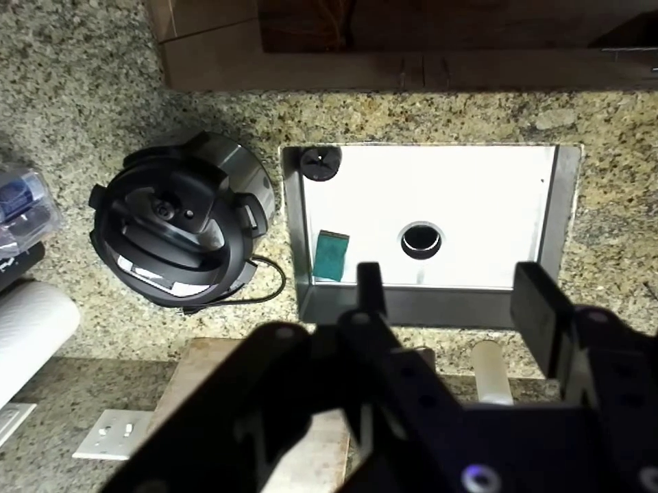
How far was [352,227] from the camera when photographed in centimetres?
111.0

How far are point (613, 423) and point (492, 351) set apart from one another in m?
0.977

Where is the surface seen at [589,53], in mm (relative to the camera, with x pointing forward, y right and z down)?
(1329, 710, -526)

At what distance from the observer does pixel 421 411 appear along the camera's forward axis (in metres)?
0.085

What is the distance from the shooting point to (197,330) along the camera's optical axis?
1.080 metres

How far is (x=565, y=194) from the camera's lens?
905 mm

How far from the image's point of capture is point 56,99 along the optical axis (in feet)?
2.933

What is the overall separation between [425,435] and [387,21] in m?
1.609

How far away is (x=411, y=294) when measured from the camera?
1.142 m

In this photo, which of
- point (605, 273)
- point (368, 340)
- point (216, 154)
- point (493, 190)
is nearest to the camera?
point (368, 340)

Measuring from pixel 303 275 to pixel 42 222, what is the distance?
0.501 metres

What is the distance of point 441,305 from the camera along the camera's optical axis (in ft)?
3.591

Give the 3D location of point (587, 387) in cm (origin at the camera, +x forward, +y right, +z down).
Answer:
(9.8, 5.2, 2.8)

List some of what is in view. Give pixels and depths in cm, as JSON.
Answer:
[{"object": "black pressure cooker", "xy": [186, 219], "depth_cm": 69.7}, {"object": "sink", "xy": [480, 206], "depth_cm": 105.0}]

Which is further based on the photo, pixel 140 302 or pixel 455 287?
pixel 455 287

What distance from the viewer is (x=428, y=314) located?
1.073 meters

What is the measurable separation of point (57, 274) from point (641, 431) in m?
1.153

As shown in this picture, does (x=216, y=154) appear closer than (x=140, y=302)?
Yes
